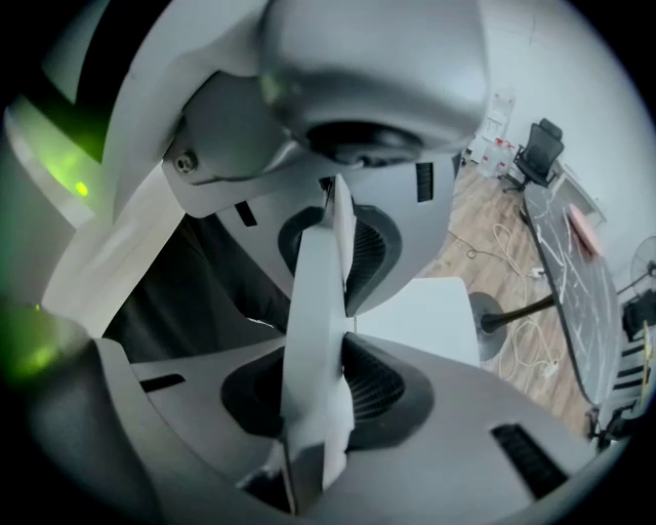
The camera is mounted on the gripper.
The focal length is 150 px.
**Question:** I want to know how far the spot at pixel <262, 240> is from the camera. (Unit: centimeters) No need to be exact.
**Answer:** 10 cm

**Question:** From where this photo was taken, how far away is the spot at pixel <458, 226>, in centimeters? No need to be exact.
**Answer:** 105 cm

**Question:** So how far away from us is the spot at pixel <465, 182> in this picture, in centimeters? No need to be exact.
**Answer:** 134 cm

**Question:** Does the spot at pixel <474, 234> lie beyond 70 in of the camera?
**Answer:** no

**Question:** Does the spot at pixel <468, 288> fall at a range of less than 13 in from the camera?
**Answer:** no

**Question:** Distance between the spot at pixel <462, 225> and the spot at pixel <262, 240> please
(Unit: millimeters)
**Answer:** 1521 mm

